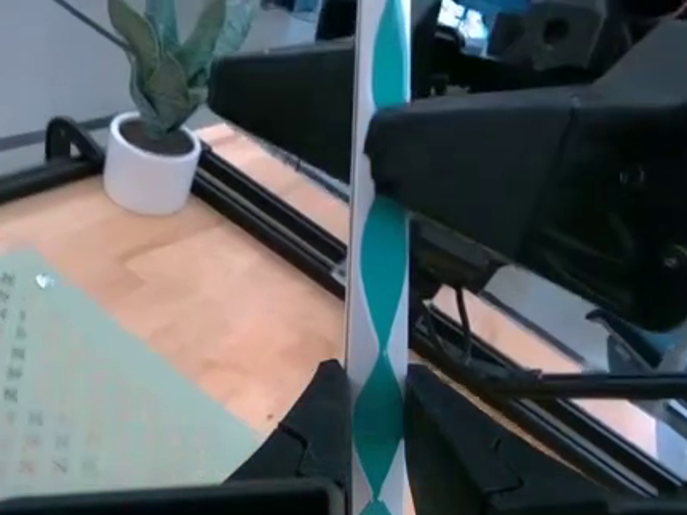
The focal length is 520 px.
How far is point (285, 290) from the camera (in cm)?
57.8
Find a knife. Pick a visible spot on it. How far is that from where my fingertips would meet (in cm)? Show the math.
Where the fingertips would meet: at (378, 383), depth ≈ 11.0 cm
Knife: at (373, 240), depth ≈ 8.9 cm
Ahead = object depth - fingertip depth = 8.9 - 11.0 = -2.1 cm
Right of the fingertips ≈ -0.3 cm
Down from the fingertips ≈ -2.8 cm
Total distance = √(ahead² + right² + down²) = √((-2.1)² + (-0.3)² + (-2.8)²) = 3.5 cm
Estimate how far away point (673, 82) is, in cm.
9.6
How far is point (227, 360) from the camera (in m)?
0.476
